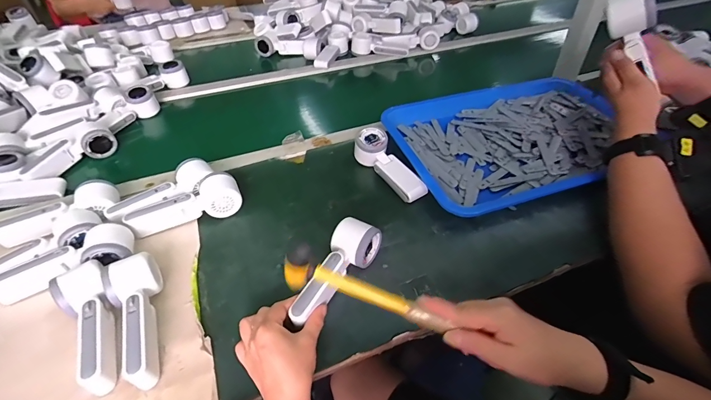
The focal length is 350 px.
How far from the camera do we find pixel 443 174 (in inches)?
24.38

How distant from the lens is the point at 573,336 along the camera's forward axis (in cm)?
32.9

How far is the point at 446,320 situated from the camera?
1.111 ft

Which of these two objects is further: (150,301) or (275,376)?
(150,301)

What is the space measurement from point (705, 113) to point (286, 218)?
0.746m

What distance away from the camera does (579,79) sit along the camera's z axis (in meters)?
0.890

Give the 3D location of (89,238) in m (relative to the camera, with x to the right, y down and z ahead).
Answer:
(-0.365, 0.053, 0.481)

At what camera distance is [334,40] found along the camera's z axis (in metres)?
1.025

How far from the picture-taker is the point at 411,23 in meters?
1.093

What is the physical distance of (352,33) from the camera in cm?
105.8

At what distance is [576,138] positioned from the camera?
26.51 inches

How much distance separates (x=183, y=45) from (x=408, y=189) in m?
1.004

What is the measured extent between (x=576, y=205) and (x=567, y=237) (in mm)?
61

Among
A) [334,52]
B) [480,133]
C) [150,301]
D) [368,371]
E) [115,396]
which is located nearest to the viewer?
[115,396]

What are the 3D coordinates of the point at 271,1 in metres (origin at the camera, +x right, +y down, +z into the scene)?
(-0.288, -0.681, 1.204)

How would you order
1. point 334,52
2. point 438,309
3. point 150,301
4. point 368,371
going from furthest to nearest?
point 334,52
point 368,371
point 150,301
point 438,309

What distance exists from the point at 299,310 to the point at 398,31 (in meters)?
0.912

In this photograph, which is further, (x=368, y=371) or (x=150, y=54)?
(x=150, y=54)

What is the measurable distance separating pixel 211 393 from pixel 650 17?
74.7cm

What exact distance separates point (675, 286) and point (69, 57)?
124.0 centimetres

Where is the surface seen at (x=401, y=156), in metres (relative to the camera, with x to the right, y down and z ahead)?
(0.083, -0.078, 0.631)

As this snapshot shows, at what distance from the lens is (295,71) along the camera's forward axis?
970mm
